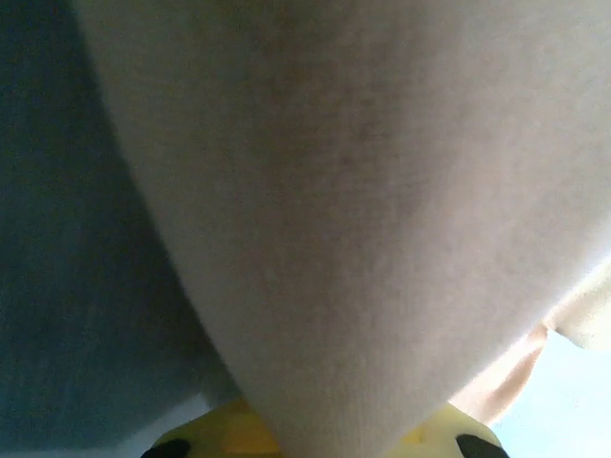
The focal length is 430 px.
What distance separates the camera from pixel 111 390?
0.218ft

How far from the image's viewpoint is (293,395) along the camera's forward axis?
69 mm

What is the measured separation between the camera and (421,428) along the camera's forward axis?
7.0 centimetres

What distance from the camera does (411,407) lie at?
7.3 cm

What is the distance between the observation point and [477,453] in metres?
0.061

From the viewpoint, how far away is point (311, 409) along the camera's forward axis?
69mm

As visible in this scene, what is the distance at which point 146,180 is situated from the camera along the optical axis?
0.059 metres

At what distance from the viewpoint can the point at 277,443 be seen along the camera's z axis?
69 millimetres
